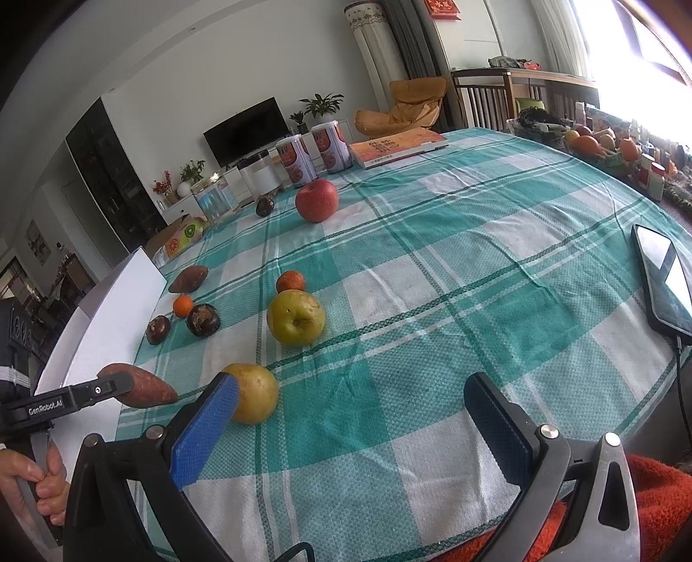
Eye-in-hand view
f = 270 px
Were this image turned on its side counterclockwise, would the small orange at 184,303 be shown below or above the book?

below

If this picture were rotated 180 degrees, would the small orange at 184,303 end up to the right or left of the book?

right

At a constant speed, which of the small orange at 184,303 or the book would the camera reach later if heading straight for it?

the book

A time-of-flight sensor at the camera times light round trips. Which gives the longer round trip: the red apple at 318,199 or the yellow-green apple at 294,313?

the red apple

With y measured downward from the top of the image, whose center has the higher y number, the book or the yellow-green apple at 294,313?

the yellow-green apple

After turning the picture upside down, would the book end up nearer the bottom edge than the yellow-green apple at 294,313?

yes

